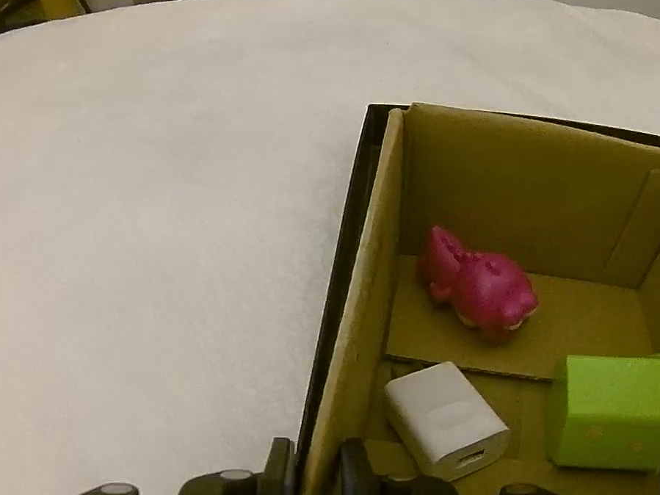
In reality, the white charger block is 3.7cm wide.
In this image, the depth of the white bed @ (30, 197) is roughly 37.9cm.
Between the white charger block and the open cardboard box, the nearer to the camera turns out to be the open cardboard box.
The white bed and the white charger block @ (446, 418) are 35.1cm apart.
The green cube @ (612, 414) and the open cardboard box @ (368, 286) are 10.6cm apart.
